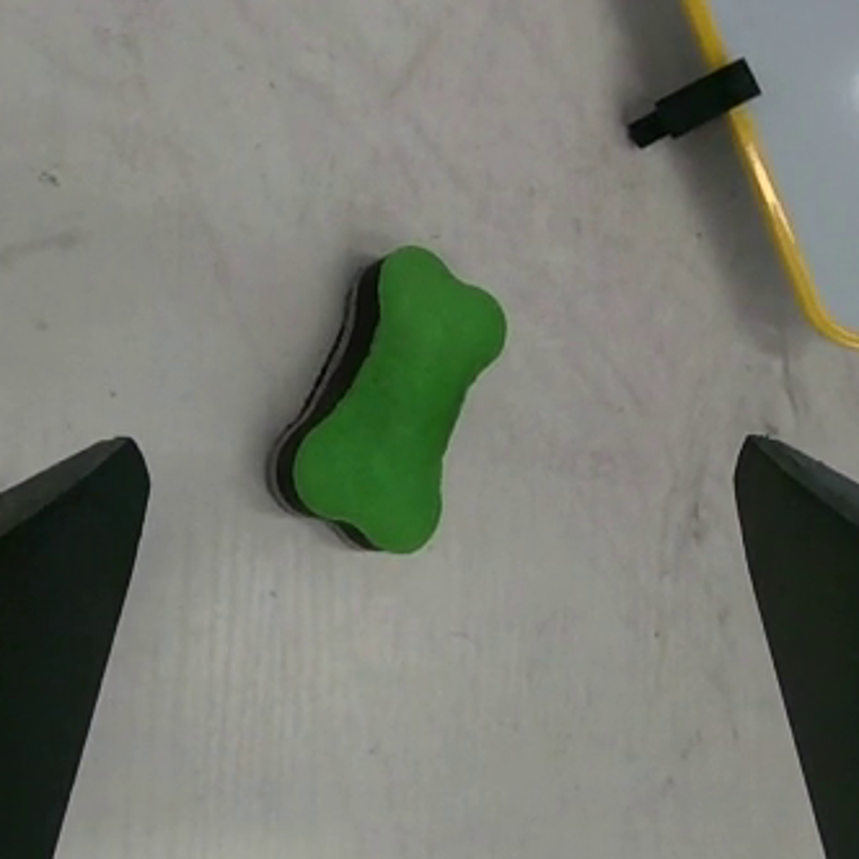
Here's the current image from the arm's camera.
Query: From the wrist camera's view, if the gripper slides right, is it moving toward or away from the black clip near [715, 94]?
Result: Toward.
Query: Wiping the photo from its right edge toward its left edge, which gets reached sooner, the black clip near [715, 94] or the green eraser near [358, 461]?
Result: The black clip.
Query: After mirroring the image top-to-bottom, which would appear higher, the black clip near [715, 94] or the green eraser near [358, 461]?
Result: The green eraser.
